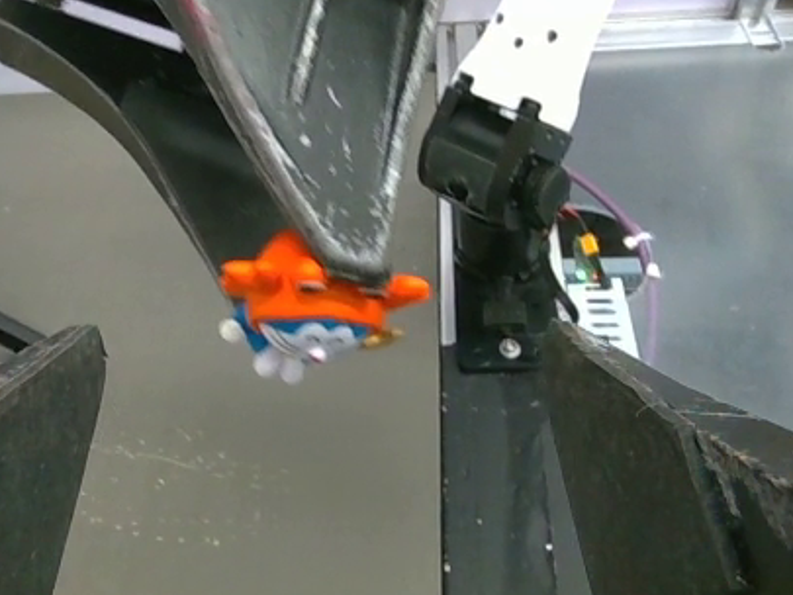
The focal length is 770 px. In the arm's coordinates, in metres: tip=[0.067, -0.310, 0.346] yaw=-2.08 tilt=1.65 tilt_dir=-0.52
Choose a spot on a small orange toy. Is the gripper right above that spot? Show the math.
Small orange toy: pixel (300, 318)
Where the gripper would land: (318, 344)
Gap right in the picture ≈ -0.003 m
Gap up in the picture ≈ 0.004 m
Picture right, in the arm's axes = (cos(yaw), sin(yaw)) = (cos(-2.08), sin(-2.08)) = (-0.487, -0.873)
Picture up, in the arm's axes = (-sin(yaw), cos(yaw)) = (0.873, -0.487)
Move = gap right × picture right + gap up × picture up = -0.003 × (-0.487, -0.873) + 0.004 × (0.873, -0.487) = (0.005, 0.001) m
Target = tip + move = (0.067, -0.310) + (0.005, 0.001) = (0.072, -0.309) m
Length of the move = √(0.005² + 0.001²) = 0.005 m
Lined up (within 0.02 m)? 0.005 < 0.02, so yes
